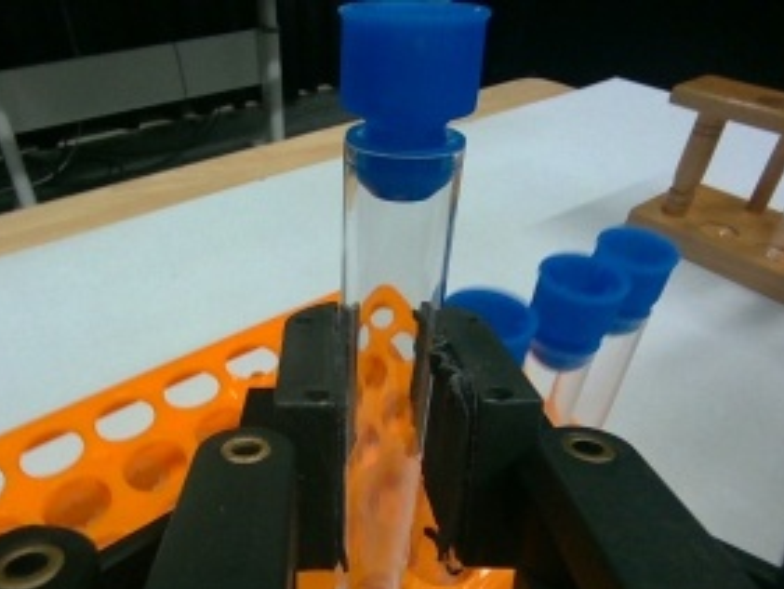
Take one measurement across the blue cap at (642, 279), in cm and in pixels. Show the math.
True size ≈ 1.9 cm
Endpoints: (632, 227), (649, 315)
Apparent size = √((649 - 632)² + (315 - 227)²) = 90 px
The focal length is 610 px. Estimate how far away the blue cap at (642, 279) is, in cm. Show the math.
Depth = focal length × true size / apparent size = 610 × 1.9 / 90 = 12.9 cm
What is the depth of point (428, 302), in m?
0.070
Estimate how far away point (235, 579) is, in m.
0.051
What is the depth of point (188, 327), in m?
0.295
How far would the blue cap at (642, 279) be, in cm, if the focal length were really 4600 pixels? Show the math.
Depth = focal length × true size / apparent size = 4600 × 1.9 / 90 = 97.1 cm
